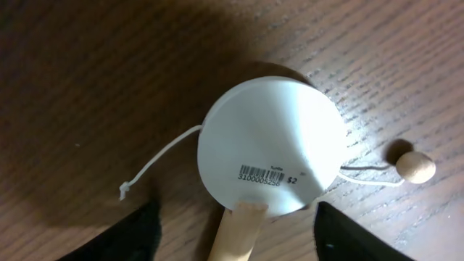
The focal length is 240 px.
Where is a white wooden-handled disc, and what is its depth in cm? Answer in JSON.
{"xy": [272, 156], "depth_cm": 7.4}
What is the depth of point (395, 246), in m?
0.115
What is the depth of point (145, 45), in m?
0.070
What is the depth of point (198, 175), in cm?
8.9
